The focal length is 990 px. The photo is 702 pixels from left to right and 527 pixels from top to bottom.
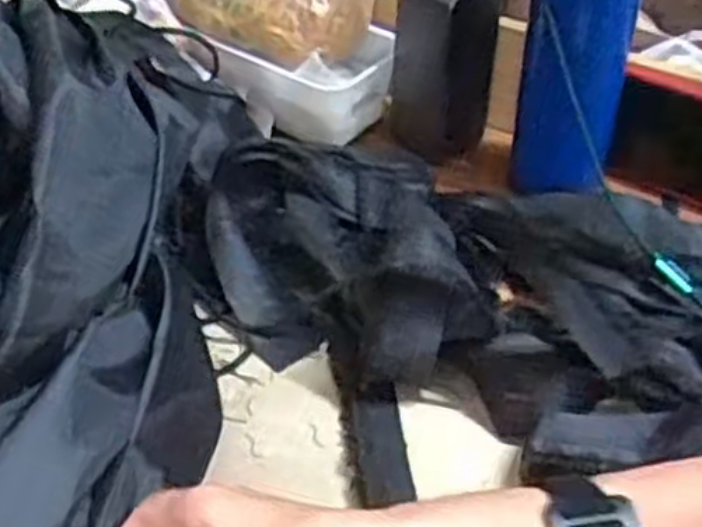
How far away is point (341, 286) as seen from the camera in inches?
22.52

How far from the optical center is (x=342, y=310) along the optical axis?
0.572 m

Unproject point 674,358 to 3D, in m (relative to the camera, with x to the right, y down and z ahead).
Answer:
(0.166, 0.049, 0.512)

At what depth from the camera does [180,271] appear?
0.591 m

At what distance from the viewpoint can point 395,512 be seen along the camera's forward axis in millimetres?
392

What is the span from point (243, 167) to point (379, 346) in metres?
0.159

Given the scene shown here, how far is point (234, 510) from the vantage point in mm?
401

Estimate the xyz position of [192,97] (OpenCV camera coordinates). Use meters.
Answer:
(-0.095, -0.100, 0.596)

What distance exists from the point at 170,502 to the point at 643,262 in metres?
0.320

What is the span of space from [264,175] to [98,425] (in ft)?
0.688

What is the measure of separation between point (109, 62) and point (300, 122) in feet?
0.687

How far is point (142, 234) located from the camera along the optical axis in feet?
1.613

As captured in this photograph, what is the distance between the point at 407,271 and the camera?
0.506 meters

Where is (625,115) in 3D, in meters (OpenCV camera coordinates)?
(0.192, -0.104, 0.699)

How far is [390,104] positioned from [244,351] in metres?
0.220

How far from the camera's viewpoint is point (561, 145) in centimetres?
64.1

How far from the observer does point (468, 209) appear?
60.6 cm
